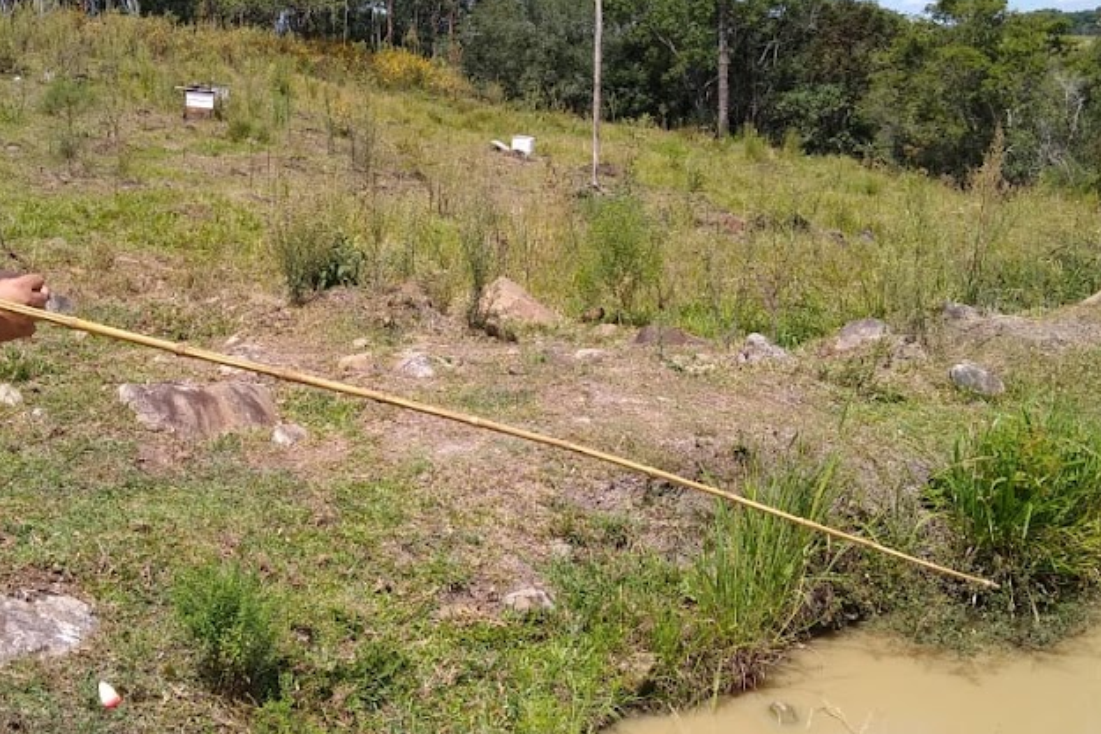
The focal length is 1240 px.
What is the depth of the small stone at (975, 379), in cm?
607.4
